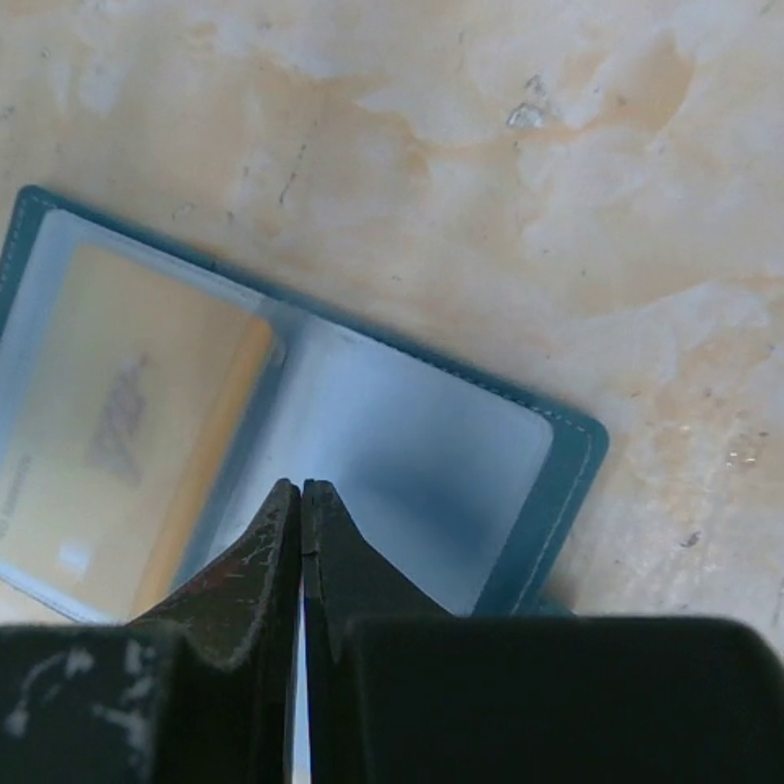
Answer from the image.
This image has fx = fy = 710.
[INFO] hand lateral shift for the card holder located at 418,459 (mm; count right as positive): +25
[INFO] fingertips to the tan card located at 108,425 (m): 0.06
